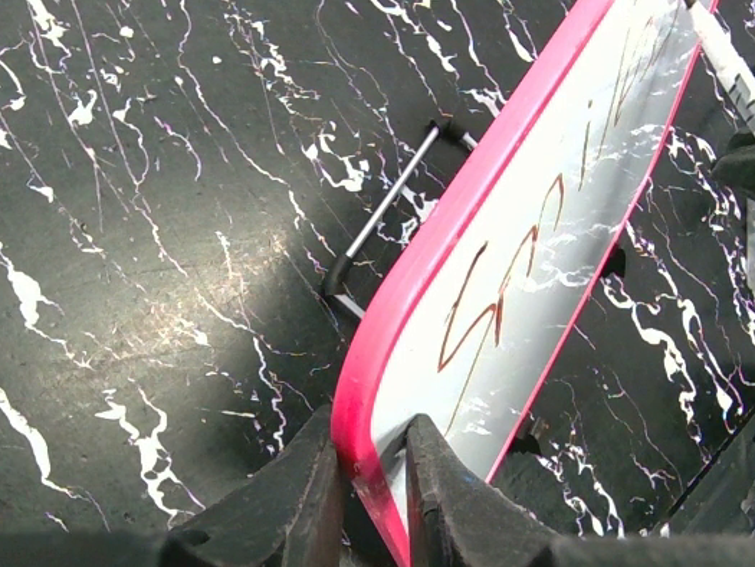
<question>What's the fingertip-to-target distance if the target is the white marker? Round it.</question>
<answer>8 in</answer>
